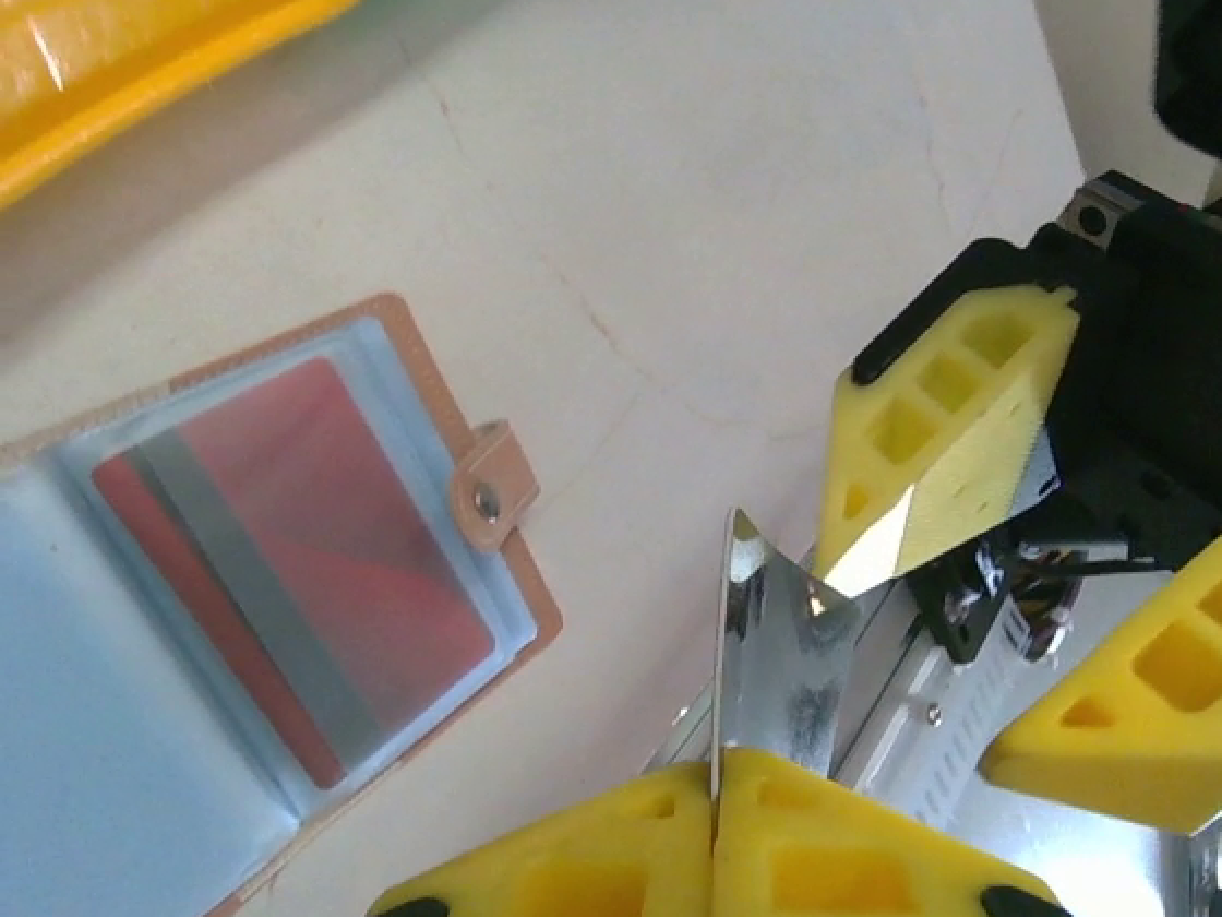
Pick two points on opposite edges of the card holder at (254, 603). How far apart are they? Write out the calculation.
Physical span ≈ 9.9 cm
Opposite edges: (37, 444), (330, 810)
Apparent span = √((330 - 37)² + (810 - 444)²) = 469 px
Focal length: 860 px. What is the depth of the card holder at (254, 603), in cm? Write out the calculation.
Depth = focal length · physical span / apparent span = 860 · 9.9 / 469 = 18.2 cm
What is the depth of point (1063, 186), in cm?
54.4
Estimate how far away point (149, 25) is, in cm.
15.0
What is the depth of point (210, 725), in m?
0.18
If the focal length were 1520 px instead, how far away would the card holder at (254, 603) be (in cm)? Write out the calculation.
Depth = focal length · physical span / apparent span = 1520 · 9.9 / 469 = 32.1 cm
